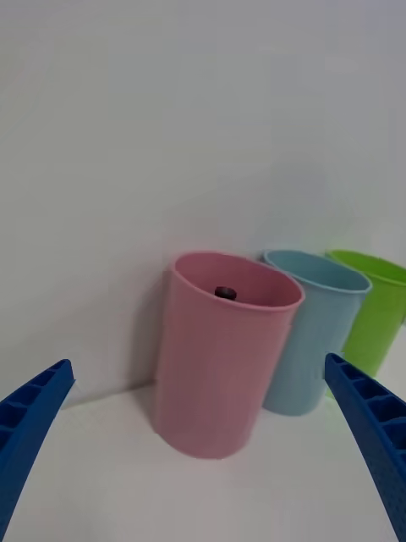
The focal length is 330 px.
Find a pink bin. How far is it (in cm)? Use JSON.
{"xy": [215, 371], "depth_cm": 36.4}
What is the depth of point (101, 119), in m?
0.326
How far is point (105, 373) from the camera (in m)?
0.460
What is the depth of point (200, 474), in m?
0.398
